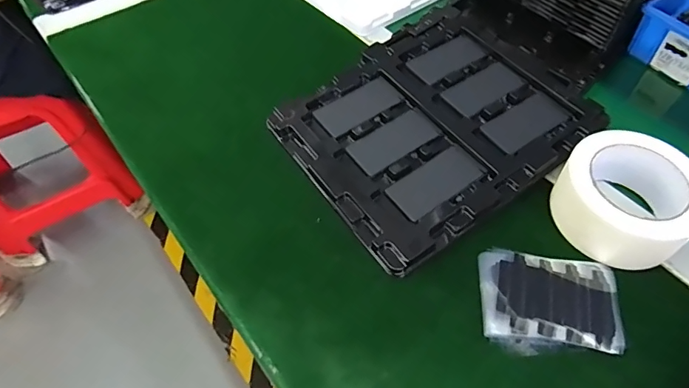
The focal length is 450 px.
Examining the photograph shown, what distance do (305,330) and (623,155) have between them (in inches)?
12.78

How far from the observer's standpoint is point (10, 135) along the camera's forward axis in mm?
1383

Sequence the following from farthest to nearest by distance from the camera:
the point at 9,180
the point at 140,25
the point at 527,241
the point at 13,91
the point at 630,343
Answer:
the point at 9,180
the point at 13,91
the point at 140,25
the point at 527,241
the point at 630,343

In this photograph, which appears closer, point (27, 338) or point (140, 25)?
point (140, 25)

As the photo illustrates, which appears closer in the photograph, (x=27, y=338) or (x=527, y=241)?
(x=527, y=241)

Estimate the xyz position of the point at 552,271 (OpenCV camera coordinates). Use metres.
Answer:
(0.173, 0.064, 0.358)

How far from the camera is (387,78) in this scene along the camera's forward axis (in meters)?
0.486

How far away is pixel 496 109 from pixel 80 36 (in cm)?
53.0

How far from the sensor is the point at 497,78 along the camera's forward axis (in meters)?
0.477

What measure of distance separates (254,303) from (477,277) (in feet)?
0.601

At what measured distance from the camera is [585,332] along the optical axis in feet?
1.073

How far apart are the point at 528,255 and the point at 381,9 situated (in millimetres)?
385

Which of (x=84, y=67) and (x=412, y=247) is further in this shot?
(x=84, y=67)

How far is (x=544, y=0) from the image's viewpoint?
57.2 centimetres

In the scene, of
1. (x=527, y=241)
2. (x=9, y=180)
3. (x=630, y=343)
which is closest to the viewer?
(x=630, y=343)

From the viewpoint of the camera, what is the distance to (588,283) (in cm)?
35.2

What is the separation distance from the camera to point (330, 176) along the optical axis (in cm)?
41.9

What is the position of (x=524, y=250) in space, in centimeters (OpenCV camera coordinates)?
(15.7, 4.9, 37.7)

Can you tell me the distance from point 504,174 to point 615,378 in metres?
0.181

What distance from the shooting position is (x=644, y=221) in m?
0.330

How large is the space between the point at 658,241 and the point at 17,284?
1425 millimetres

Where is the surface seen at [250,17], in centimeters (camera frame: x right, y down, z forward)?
(-12.3, -23.7, 60.4)

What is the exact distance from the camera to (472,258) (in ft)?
1.230
